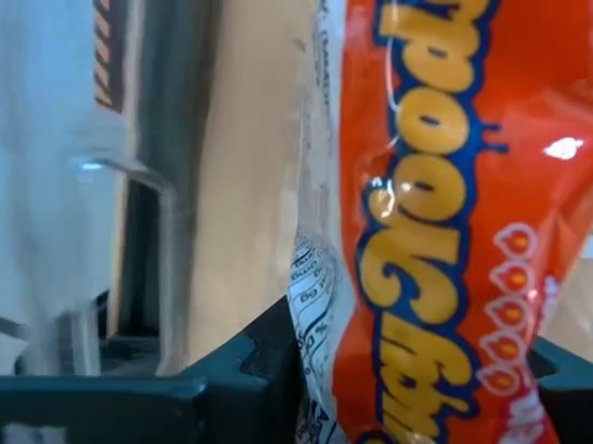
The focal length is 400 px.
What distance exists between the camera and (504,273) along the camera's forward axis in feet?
0.157

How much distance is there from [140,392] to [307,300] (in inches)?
1.47

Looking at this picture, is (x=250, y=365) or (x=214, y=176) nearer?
(x=250, y=365)

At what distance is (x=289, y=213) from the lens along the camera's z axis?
0.172m

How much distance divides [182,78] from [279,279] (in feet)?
0.310

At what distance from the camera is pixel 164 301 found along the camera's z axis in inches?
7.93

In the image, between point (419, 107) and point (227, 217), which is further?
point (227, 217)

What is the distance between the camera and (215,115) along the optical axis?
0.554ft

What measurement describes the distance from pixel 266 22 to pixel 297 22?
0.012m

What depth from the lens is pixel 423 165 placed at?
0.050m

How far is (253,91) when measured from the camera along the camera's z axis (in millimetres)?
161

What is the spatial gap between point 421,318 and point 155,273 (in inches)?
6.73

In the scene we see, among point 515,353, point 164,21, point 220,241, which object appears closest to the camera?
point 515,353

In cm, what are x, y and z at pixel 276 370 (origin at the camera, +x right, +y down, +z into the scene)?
(-0.3, 2.3, 6.2)

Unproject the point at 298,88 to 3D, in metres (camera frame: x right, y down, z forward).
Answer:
(0.001, -0.052, 0.156)

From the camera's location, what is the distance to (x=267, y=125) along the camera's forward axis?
0.163 metres

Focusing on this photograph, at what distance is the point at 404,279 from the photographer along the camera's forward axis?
0.171ft

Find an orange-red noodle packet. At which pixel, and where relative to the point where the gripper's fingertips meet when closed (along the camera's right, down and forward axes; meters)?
[466, 222], offset (0.001, -0.020, -0.059)
